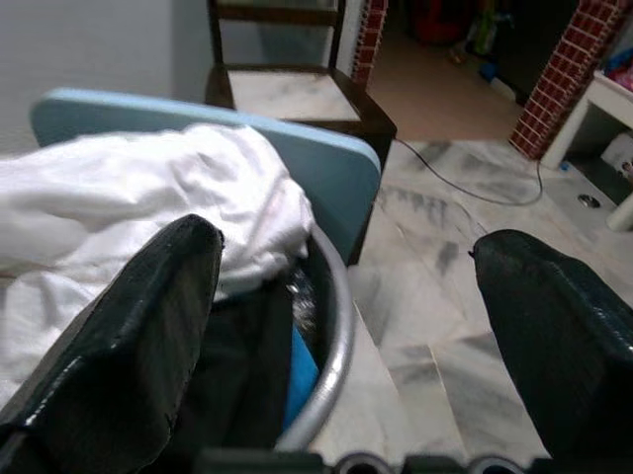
Q: Say whether the round grey basin at (334, 341) is located less than 40 centimetres from the camera that shot this. Write 1 for yes and 0 for no.
A: 1
Q: Compute the depth of pixel (349, 80) in camera coordinates. (Unit: cm)
A: 107.3 centimetres
Q: please estimate depth for pixel (406, 244)
(Unit: cm)
A: 124.1 centimetres
Q: Estimate how far from the lens pixel (448, 422) is. (Unit: cm)
A: 86.6 centimetres
Q: Please verify whether the lens is less than 60 centimetres from pixel (292, 263). Write 1 for yes and 0 for no.
A: 1
Q: Pixel (230, 362) and pixel (355, 225): which one is nearer to the camera?
A: Pixel (230, 362)
Q: Depth to pixel (11, 267), please. (Unit: cm)
A: 26.4 centimetres
